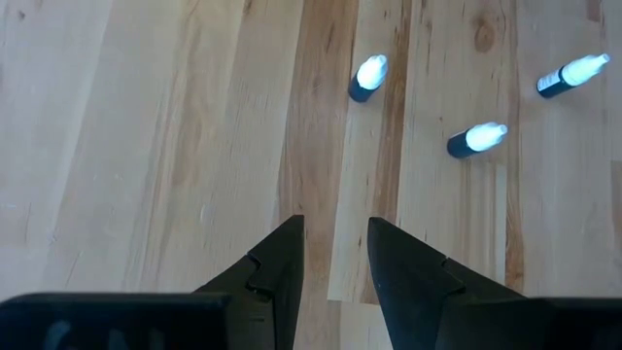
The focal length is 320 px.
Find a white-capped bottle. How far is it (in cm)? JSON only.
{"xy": [577, 72], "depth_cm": 23.2}
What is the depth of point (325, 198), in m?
0.226
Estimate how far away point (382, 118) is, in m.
0.242
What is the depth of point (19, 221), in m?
0.197
